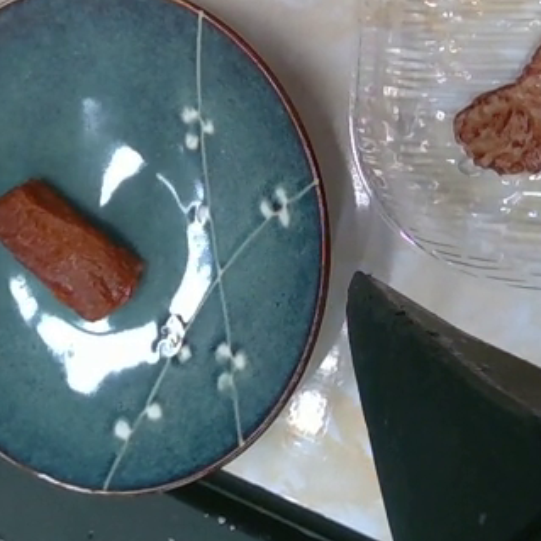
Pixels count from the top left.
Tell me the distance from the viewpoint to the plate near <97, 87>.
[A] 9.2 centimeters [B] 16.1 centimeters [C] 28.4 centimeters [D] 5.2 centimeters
[C]
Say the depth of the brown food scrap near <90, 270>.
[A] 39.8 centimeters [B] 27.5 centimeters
[B]
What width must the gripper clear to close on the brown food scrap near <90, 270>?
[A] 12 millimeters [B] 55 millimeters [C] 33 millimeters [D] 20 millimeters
[C]
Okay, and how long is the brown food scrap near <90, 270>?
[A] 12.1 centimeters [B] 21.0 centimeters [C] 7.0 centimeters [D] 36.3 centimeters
[C]
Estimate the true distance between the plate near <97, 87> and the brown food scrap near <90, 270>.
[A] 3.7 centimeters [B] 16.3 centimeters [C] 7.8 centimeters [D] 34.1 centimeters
[C]
